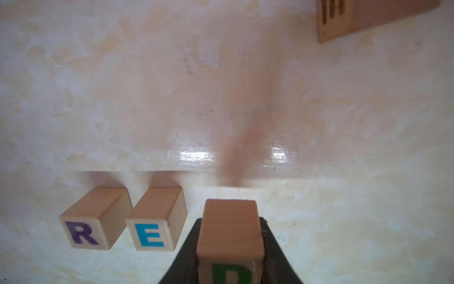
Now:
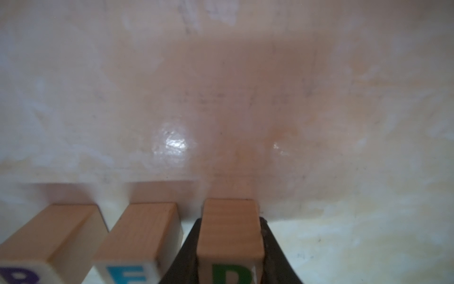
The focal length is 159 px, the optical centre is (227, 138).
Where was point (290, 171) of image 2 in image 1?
[263, 164]
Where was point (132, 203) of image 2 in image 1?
[150, 187]
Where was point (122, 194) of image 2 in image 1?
[144, 180]
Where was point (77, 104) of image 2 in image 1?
[120, 117]
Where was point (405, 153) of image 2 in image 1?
[349, 151]
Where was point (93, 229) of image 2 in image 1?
[124, 205]
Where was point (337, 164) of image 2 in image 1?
[298, 159]
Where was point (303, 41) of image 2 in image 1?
[261, 75]
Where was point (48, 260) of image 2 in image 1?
[98, 218]
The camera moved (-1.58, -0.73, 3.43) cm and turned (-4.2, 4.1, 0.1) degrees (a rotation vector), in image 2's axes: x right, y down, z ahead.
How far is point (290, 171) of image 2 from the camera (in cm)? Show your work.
Same point in image 1: (263, 164)
Lens distortion: small
Corrected for the turn = (263, 164) rotated by (4.2, -4.1, -0.1) degrees = (251, 152)
Parallax in x = 251 - 290 = -39 px
Pixels from centre = 251 - 227 = 24 px
Depth = (focal length × move right - pixels from centre × move ahead) / parallax = (159 × (-1.58) - 24 × 3.43) / (-39) = (-251.22 - 82.32) / (-39) = -333.54 / (-39) = 8.6 cm
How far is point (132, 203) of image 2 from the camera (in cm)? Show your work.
Same point in image 1: (150, 187)
Lens distortion: small
Corrected for the turn = (150, 187) rotated by (4.2, -4.1, -0.1) degrees = (137, 176)
Parallax in y = 176 - 203 = -27 px
Pixels from centre = 176 - 138 = 38 px
Depth = (focal length × move down - pixels from centre × move ahead) / parallax = (159 × (-0.73) - 38 × 3.43) / (-27) = (-116.07 - 130.34) / (-27) = -246.41 / (-27) = 9.1 cm
